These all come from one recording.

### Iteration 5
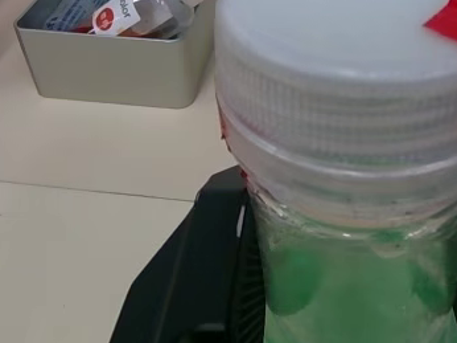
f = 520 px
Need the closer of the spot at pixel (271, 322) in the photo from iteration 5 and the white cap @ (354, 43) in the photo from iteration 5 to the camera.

white cap @ (354, 43) in the photo from iteration 5

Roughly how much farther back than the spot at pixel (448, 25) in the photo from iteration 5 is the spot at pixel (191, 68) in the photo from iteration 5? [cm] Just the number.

28.5


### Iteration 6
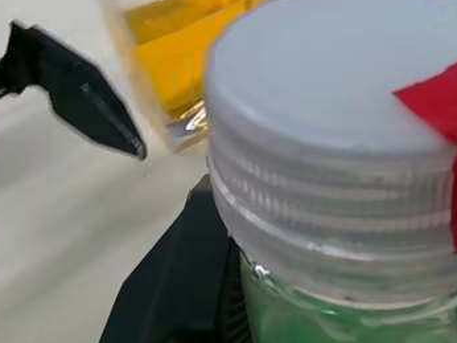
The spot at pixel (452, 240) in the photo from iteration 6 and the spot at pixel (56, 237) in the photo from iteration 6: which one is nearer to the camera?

spot at pixel (452, 240) in the photo from iteration 6

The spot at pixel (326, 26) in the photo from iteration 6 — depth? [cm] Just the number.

6.1

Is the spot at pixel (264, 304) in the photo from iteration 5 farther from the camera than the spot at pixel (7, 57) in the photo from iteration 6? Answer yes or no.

No

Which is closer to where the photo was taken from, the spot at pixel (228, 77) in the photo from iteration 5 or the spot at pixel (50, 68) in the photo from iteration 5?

spot at pixel (228, 77) in the photo from iteration 5

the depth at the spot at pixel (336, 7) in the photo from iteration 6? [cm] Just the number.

6.4

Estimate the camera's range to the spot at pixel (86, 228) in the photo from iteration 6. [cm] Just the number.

30.3

